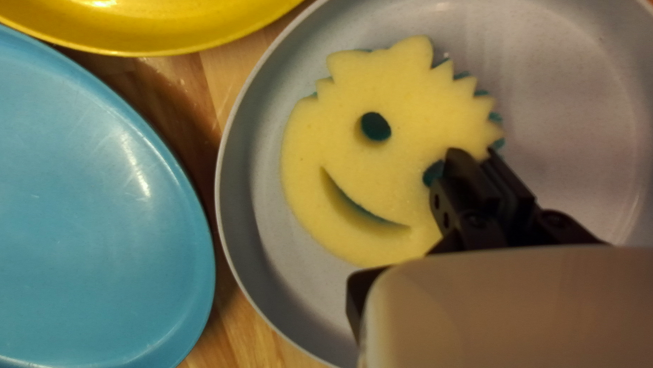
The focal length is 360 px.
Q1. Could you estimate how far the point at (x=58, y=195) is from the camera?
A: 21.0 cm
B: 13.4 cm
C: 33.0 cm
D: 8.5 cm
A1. A: 21.0 cm

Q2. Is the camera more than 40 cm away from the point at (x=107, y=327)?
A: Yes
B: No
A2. B: No

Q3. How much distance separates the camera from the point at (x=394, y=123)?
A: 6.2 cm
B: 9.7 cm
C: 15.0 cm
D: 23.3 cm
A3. C: 15.0 cm

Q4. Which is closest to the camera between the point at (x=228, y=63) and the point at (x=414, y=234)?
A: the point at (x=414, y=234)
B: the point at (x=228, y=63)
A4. A: the point at (x=414, y=234)

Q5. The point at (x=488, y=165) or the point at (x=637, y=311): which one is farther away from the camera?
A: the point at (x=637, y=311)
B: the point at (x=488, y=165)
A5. B: the point at (x=488, y=165)

